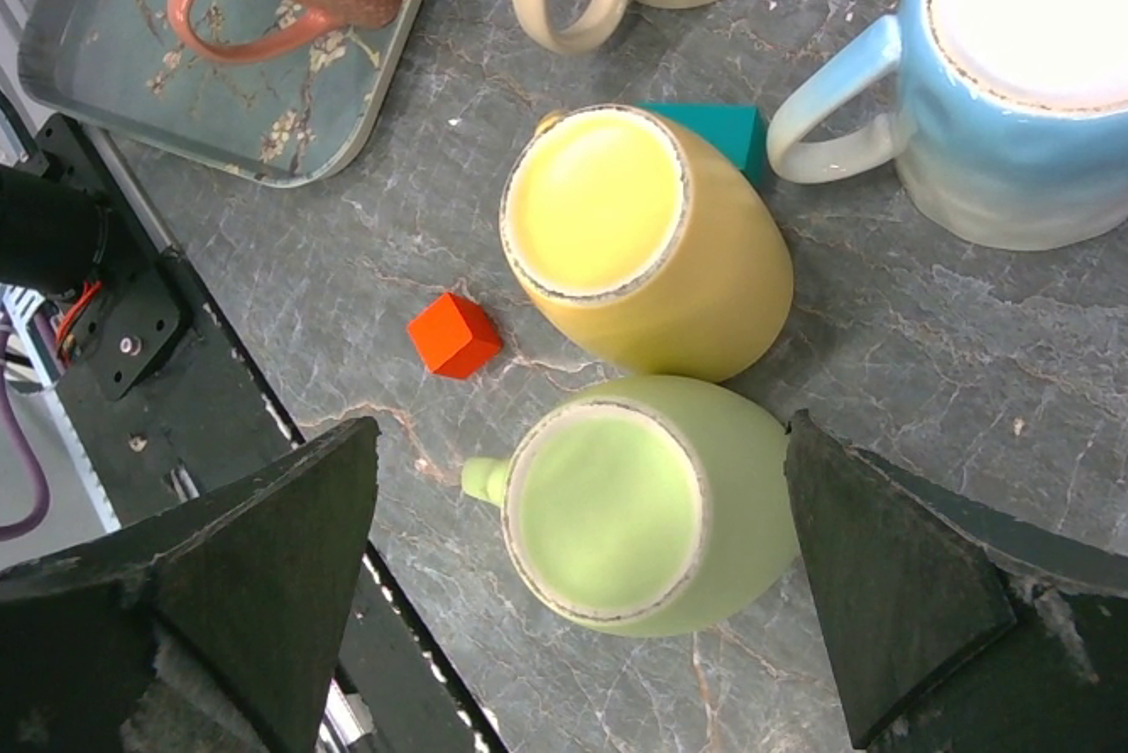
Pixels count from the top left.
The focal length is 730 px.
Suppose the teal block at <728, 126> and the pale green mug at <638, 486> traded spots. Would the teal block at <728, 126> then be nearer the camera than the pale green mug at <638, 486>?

yes

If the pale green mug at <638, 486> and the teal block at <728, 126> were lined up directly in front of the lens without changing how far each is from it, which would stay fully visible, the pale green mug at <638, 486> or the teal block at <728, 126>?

the pale green mug

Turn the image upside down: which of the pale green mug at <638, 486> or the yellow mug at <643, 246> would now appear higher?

the pale green mug

